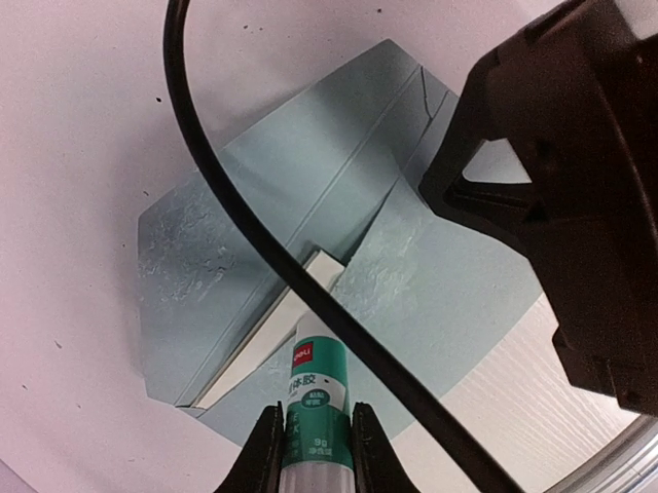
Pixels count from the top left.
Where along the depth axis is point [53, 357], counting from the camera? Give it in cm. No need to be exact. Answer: approx. 19cm
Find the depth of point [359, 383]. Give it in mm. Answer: approx. 165mm
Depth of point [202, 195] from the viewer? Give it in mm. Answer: approx. 143mm
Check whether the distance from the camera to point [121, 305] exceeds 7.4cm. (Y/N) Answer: Y
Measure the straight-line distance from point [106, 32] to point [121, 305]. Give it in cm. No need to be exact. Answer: approx. 14cm
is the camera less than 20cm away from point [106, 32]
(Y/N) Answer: Y
